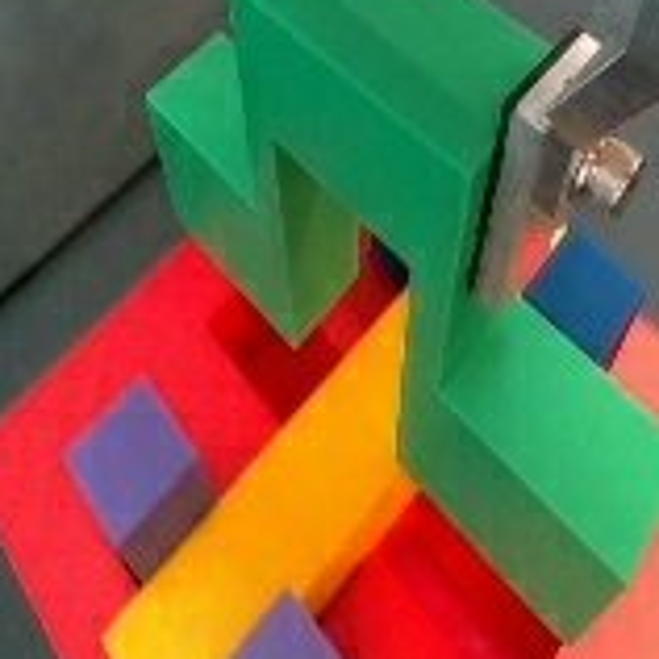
Say the depth of the point at (123,410).
0.205 metres.
Who is nearer to the camera, the point at (394,527) or the point at (415,47)?
The point at (415,47).
I'm checking: the point at (485,381) further than 0.3 metres from the camera?
No.
Work out whether the point at (419,106) or the point at (535,427) is the more distant one.
The point at (535,427).
What's the depth of the point at (606,68) in this frame?
0.096 metres.
